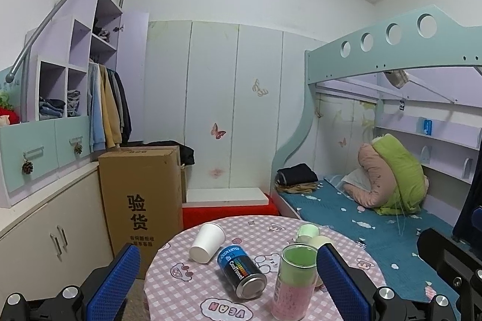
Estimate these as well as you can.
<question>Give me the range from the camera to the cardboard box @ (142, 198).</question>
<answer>118.2 cm from the camera.</answer>
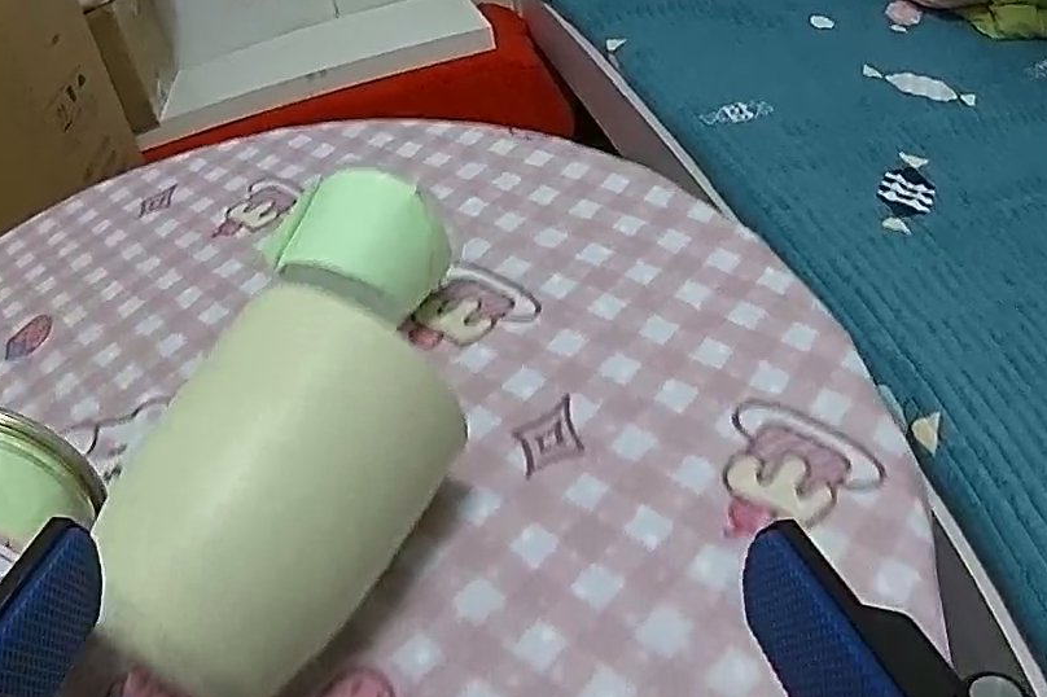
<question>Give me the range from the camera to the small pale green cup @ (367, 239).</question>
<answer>28.4 cm from the camera.</answer>
